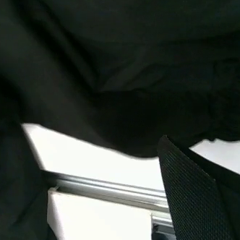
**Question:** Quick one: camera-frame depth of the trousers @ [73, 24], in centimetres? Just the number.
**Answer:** 20.6

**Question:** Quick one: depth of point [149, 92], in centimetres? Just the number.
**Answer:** 23.4

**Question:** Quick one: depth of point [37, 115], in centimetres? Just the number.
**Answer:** 28.5

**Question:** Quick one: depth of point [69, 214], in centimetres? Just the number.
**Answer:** 36.9

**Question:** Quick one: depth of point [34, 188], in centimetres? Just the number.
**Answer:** 34.8

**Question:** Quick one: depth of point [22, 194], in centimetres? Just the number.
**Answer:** 34.6

